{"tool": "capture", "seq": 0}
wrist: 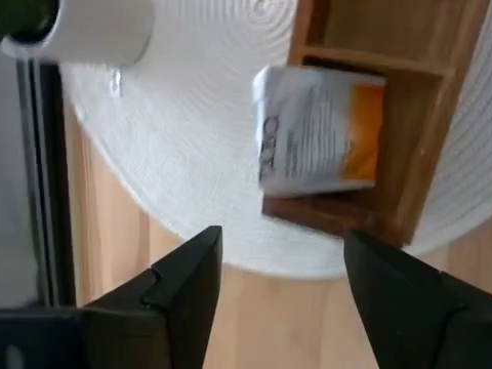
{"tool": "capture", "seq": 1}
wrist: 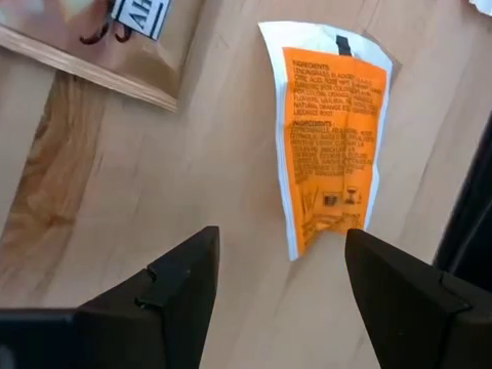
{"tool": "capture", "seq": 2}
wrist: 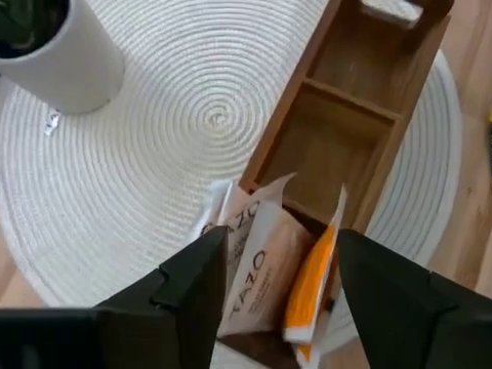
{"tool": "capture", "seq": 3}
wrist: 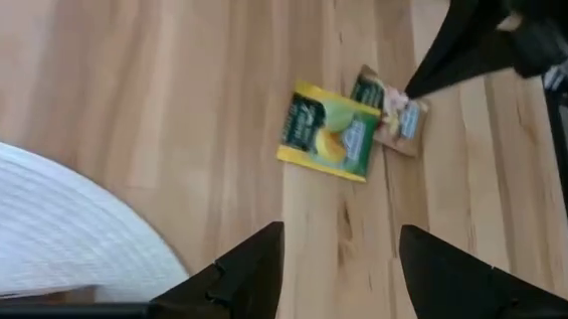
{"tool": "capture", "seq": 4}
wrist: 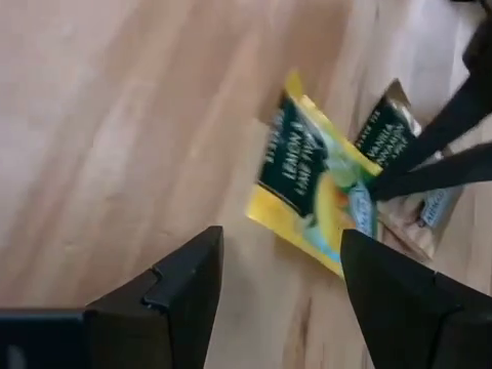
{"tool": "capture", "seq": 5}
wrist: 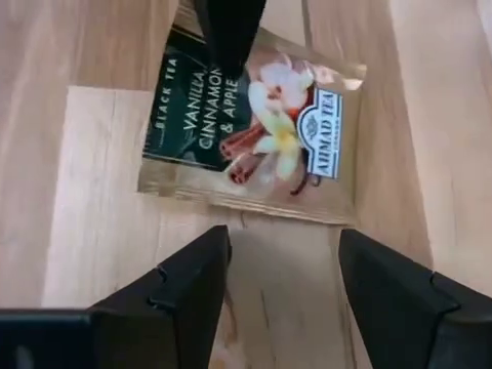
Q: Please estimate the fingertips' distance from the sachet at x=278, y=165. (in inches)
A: About 1 inch
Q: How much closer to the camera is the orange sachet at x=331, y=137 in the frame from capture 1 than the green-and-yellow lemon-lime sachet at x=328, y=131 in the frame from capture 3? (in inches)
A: 6 inches
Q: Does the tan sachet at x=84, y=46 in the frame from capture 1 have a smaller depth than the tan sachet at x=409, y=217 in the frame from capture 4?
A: Yes
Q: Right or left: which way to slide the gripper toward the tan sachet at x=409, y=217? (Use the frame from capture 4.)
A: Right
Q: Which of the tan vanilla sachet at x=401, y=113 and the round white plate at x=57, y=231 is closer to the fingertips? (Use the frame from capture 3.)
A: The round white plate
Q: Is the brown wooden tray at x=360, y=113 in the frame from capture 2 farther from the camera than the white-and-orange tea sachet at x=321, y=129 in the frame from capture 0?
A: Yes
